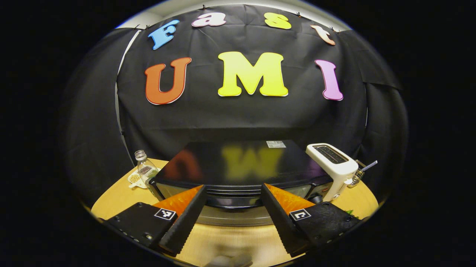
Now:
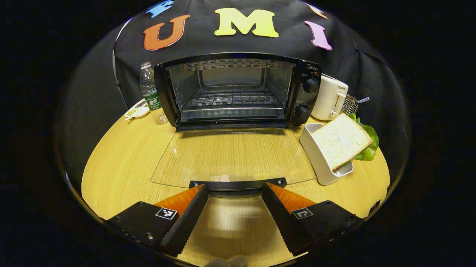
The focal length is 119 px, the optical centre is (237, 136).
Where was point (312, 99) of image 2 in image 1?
hidden
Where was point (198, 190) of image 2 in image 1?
on the gripper
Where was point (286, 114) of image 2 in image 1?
hidden
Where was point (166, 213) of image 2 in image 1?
on the gripper
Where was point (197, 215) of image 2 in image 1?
on the gripper
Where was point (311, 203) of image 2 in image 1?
on the gripper
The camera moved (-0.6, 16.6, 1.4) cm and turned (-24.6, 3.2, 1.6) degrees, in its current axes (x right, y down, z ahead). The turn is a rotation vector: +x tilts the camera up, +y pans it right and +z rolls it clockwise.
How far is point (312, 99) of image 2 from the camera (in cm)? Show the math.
Same point in image 1: hidden, so can't triangulate
Depth by eye ≈ 20.1 cm
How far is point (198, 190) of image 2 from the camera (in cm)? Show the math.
Same point in image 1: it moves with the camera, so can't triangulate
Depth by eye ≈ 12.4 cm
